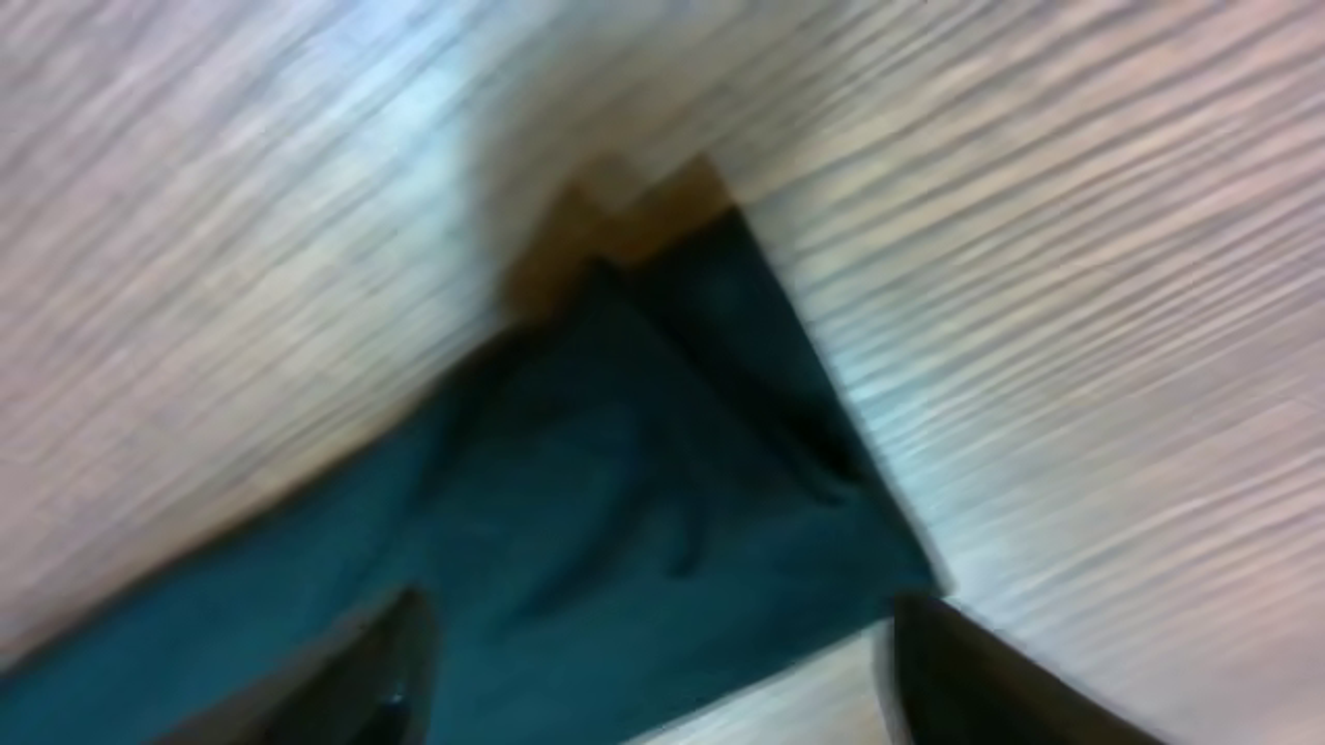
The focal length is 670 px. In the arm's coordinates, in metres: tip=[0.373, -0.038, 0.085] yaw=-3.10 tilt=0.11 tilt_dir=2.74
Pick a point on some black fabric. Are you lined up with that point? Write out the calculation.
Black fabric: at (624, 499)
Going straight down, the gripper lands at: (624, 346)
Gap right in the picture ≈ -0.001 m
Gap up in the picture ≈ -0.050 m
Picture right, in the arm's axes = (cos(yaw), sin(yaw)) = (cos(-3.10), sin(-3.10)) = (-0.999, -0.042)
Picture up, in the arm's axes = (-sin(yaw), cos(yaw)) = (0.042, -0.999)
Move = gap right * picture right + gap up * picture up = -0.001 * (-0.999, -0.042) + (-0.050) * (0.042, -0.999) = (-0.001, 0.050) m
Target = tip + move = (0.373, -0.038) + (-0.001, 0.050) = (0.372, 0.012) m
Distance to move = sqrt((-0.001)^2 + 0.050^2) = 0.050 m
Lined up (within 0.02 m)? 0.050 >= 0.02, so no
